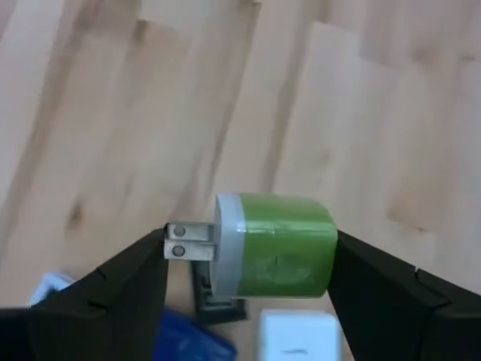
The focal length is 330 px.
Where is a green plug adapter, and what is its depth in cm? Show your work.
Position in the image: (276, 247)
Edge pixels: (250, 194), (250, 297)
Size in pixels = 297 - 194 = 103 px
Actual size ≈ 2.9 cm
Depth = focal length * actual size / size in pixels = 330 * 2.9 / 103 = 9.3 cm
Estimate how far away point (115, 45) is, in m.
0.238
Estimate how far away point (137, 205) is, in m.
0.221
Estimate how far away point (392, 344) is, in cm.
6.9
